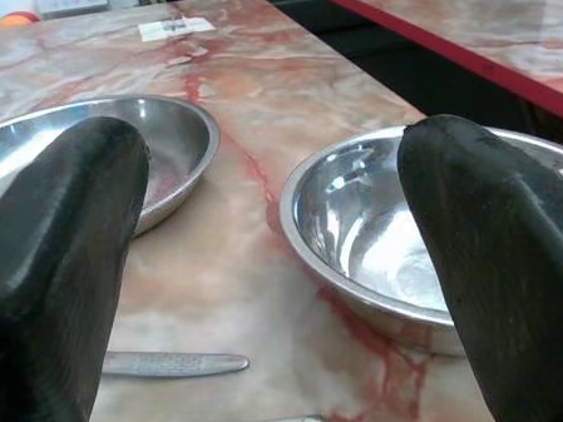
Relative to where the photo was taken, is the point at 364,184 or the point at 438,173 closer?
the point at 438,173

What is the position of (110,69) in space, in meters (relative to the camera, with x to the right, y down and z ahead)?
(-0.192, -0.159, 0.569)

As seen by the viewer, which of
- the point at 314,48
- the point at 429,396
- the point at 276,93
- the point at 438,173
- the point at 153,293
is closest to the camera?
the point at 438,173

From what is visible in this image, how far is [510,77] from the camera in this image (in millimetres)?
445

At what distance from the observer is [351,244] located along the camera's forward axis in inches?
9.83

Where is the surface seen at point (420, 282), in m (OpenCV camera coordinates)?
(0.065, 0.033, 0.236)

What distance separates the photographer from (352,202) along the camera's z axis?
259 mm

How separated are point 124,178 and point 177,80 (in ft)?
1.51

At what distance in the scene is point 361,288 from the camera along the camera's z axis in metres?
0.18

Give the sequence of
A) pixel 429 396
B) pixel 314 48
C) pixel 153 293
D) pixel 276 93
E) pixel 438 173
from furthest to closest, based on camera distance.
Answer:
pixel 314 48, pixel 276 93, pixel 153 293, pixel 429 396, pixel 438 173

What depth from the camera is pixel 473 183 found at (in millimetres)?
71

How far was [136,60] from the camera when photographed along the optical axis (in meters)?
0.59

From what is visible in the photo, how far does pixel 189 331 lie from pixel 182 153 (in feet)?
0.50

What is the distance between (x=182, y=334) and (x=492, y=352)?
174 millimetres

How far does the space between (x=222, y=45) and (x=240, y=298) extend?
444 millimetres

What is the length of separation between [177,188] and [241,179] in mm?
58

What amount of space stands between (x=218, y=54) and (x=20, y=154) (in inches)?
11.90

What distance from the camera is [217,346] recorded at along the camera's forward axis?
8.55 inches

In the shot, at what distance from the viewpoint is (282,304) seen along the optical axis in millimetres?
233

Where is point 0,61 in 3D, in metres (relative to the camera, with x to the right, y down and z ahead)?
(-0.352, -0.187, 0.632)

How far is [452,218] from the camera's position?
78 mm

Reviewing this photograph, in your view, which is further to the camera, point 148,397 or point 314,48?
point 314,48

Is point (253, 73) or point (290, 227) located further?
point (253, 73)
